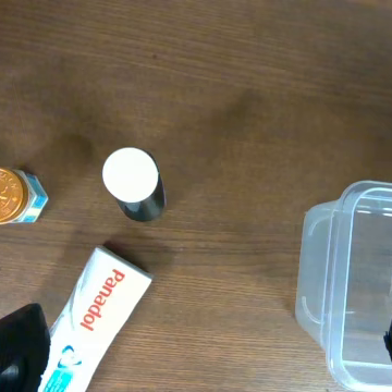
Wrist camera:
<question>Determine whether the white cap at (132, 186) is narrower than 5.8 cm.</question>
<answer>yes</answer>
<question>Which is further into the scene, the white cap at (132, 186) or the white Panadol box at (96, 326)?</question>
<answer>That would be the white Panadol box.</answer>
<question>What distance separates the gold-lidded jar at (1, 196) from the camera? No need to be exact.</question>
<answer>Its depth is about 10 in.</answer>
